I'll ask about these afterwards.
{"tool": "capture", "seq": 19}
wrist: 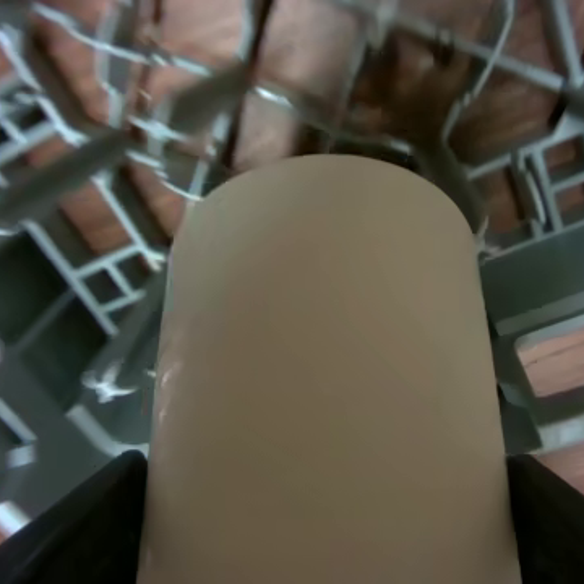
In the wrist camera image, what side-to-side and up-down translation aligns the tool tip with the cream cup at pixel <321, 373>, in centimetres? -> 0.0 to the left, 2.7 up
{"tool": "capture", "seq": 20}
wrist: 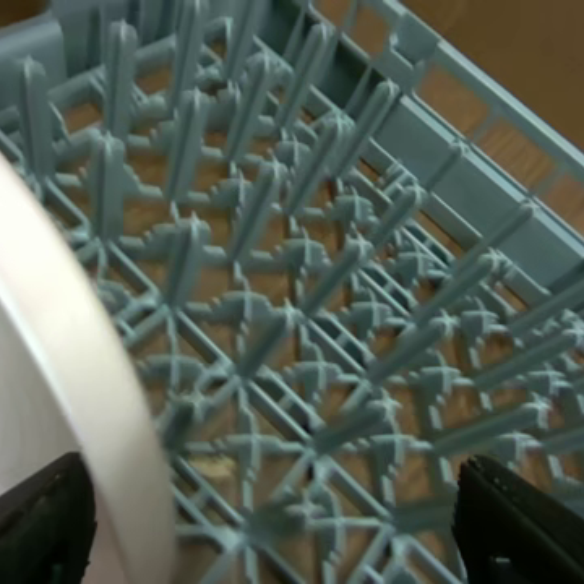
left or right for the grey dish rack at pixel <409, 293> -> right
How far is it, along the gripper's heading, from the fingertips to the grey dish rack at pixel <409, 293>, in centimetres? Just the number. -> 23.1
